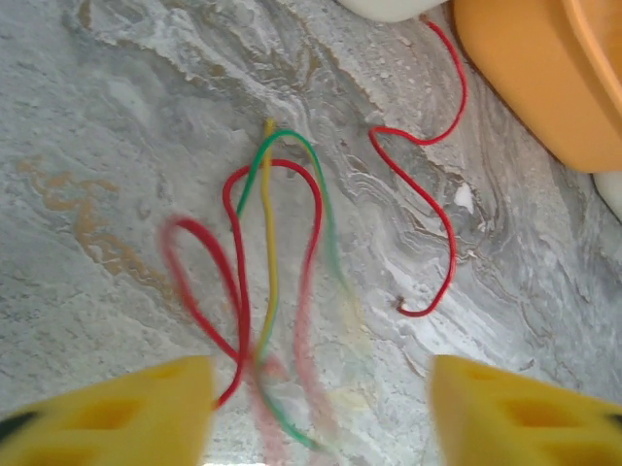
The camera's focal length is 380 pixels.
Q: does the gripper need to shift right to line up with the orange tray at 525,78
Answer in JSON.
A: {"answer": true}
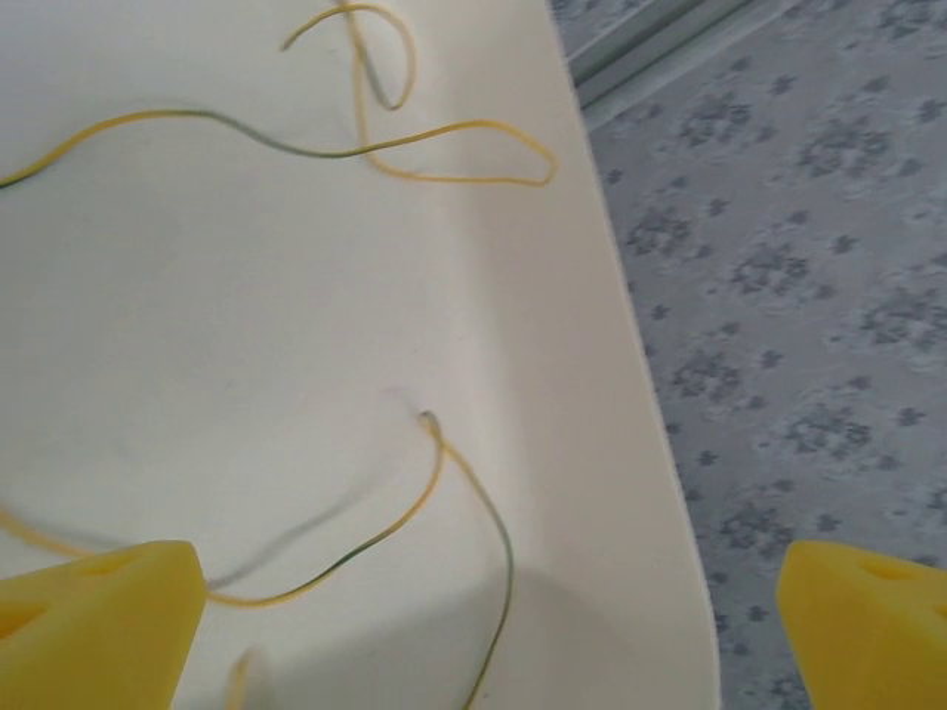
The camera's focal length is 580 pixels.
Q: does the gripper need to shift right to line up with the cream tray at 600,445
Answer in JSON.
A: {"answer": true}
